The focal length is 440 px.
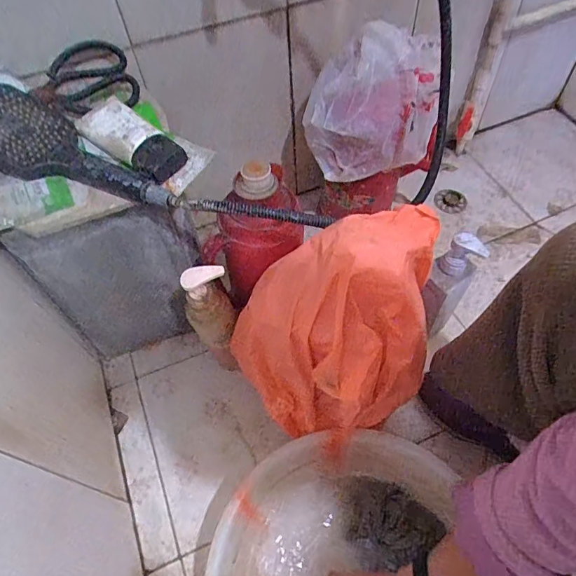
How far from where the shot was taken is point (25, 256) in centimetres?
54.7

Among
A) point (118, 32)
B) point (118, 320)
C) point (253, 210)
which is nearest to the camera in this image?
point (253, 210)

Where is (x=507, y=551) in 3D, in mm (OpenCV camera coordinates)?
(183, 220, 364)

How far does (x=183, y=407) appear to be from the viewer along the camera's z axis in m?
0.73

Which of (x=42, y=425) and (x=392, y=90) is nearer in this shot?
(x=42, y=425)

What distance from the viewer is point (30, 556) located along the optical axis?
375 millimetres

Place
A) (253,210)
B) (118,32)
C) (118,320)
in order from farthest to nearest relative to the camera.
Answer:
(118,320), (118,32), (253,210)

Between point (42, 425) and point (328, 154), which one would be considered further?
point (328, 154)

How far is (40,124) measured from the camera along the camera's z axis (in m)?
0.53

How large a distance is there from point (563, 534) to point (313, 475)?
0.35 meters

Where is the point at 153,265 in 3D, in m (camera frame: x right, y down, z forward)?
(-0.196, -0.032, 0.635)

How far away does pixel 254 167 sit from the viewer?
20.94 inches

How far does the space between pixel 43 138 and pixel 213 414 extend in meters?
0.47

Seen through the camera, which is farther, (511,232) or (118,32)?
(511,232)

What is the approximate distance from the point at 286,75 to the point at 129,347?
0.56m

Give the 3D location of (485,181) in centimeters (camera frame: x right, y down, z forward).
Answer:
(44.4, -24.1, 98.2)

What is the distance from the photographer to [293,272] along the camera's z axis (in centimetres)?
48.9

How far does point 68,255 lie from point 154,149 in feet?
0.60

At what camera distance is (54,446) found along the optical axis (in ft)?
1.62

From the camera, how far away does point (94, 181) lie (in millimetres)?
519

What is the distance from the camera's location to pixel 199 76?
73.2cm

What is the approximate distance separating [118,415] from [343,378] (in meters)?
0.43

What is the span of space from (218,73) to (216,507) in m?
0.69
